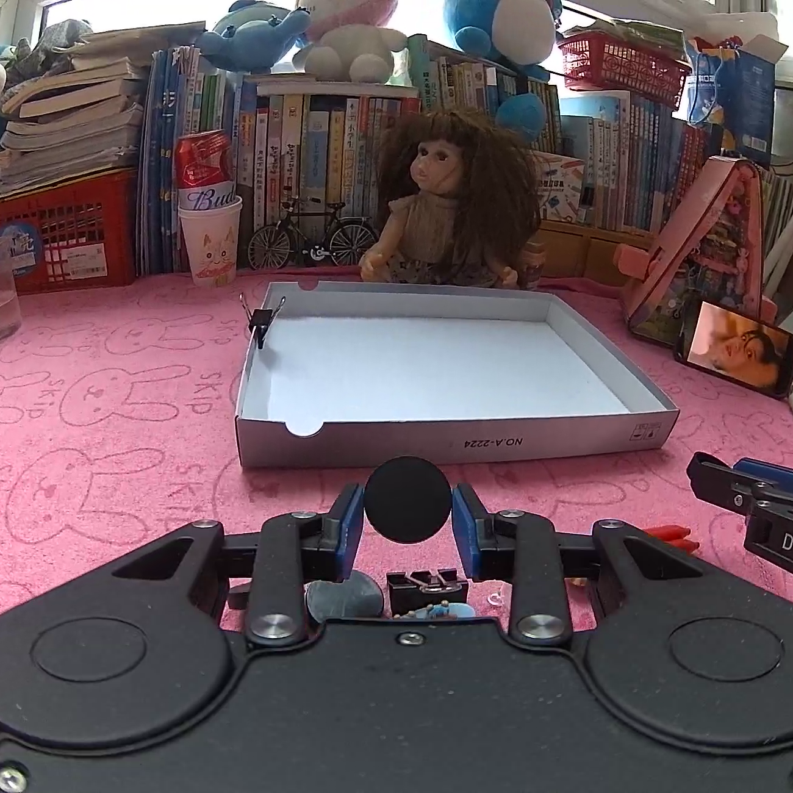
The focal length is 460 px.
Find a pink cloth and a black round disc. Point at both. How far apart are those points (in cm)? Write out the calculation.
Pink cloth: pixel (79, 438), depth: about 24.4 cm
Black round disc: pixel (408, 494), depth: about 15.7 cm
Difference in the image plane: about 22.1 cm
Depth difference = 24.4 - 15.7 = 8.7 cm
Straight-line distance = sqrt(difference in the image plane^2 + depth difference^2) = sqrt(22.1^2 + 8.7^2) = 23.8 cm
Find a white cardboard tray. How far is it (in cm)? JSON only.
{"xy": [364, 373], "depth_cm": 35.7}
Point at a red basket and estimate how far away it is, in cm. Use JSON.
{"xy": [598, 59], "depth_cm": 52.4}
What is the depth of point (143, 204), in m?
0.475
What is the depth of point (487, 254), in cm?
49.7
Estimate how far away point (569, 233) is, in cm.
60.7
